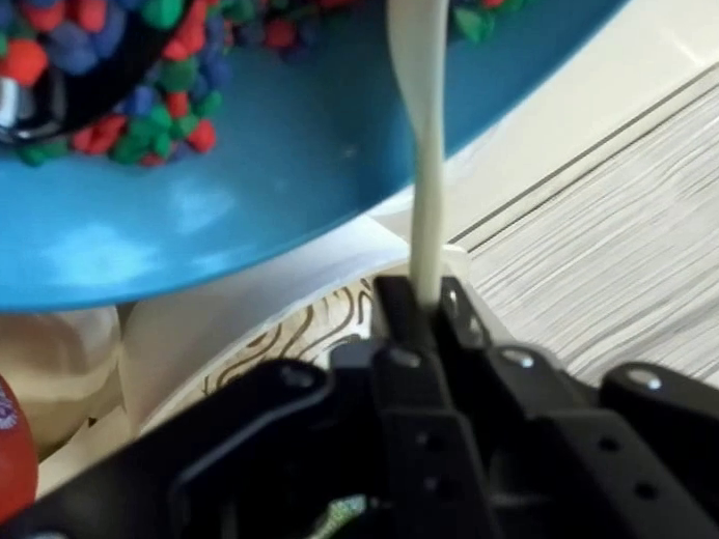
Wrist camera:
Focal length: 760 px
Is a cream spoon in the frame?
yes
